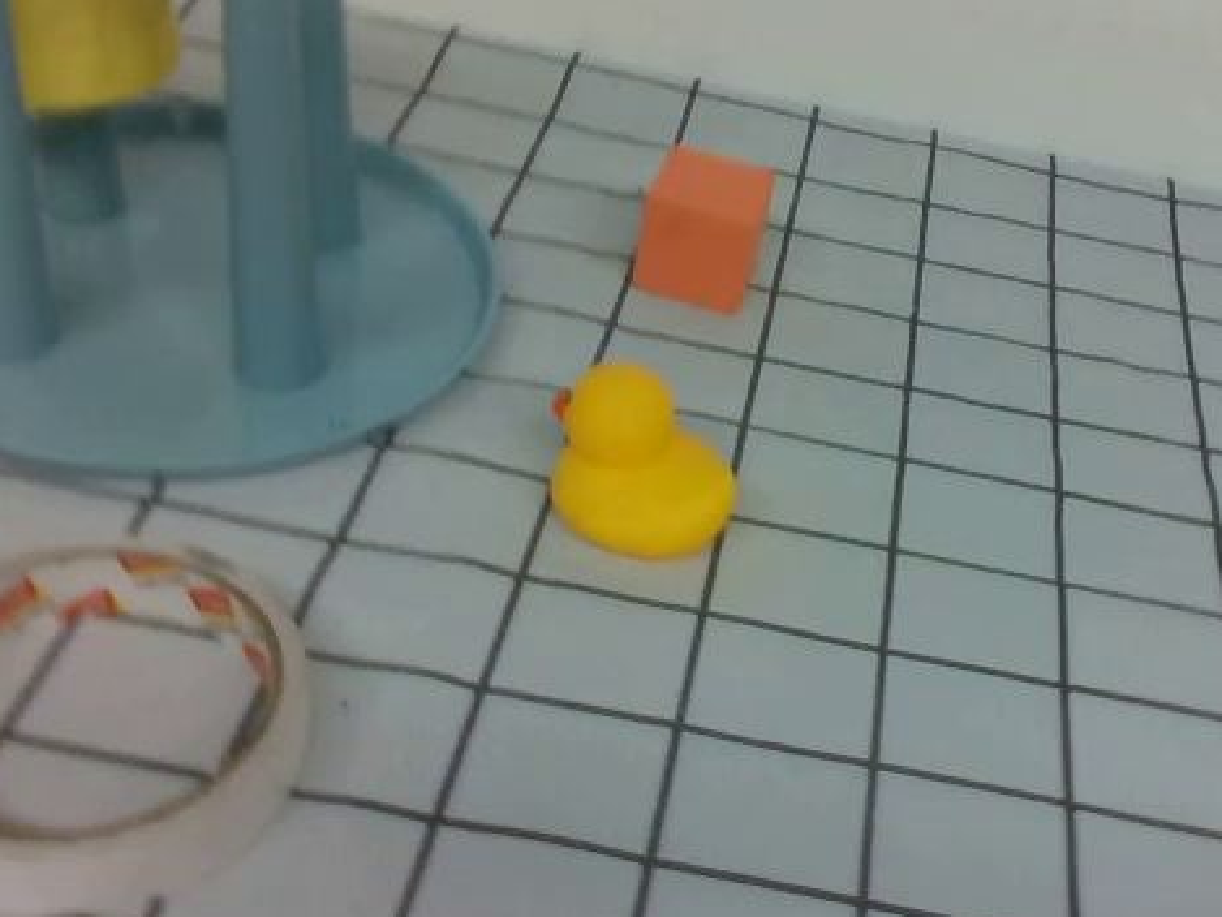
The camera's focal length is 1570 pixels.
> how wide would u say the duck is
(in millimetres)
approx. 54 mm
